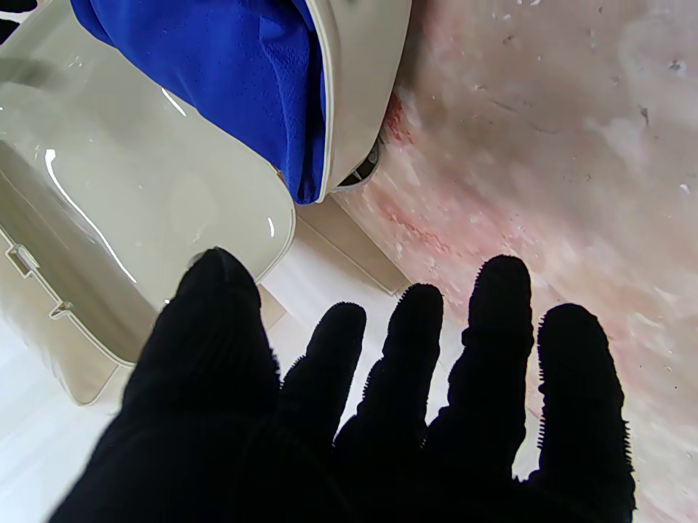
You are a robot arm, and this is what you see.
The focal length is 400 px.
[INFO] the spot at <498, 165> observed depth: 21 cm
[INFO] the spot at <641, 234> z-depth: 17 cm
[INFO] d(the spot at <5, 280>, the spot at <683, 254>): 58 cm
[INFO] the spot at <683, 254> depth from viewpoint: 16 cm
[INFO] 3D dist the spot at <644, 216> to the spot at <541, 269>: 8 cm
[INFO] range the spot at <614, 265> to the spot at <498, 165>: 7 cm
[INFO] viewer distance to the spot at <614, 265>: 20 cm
[INFO] the spot at <5, 280> or the spot at <644, 216> farther away: the spot at <5, 280>
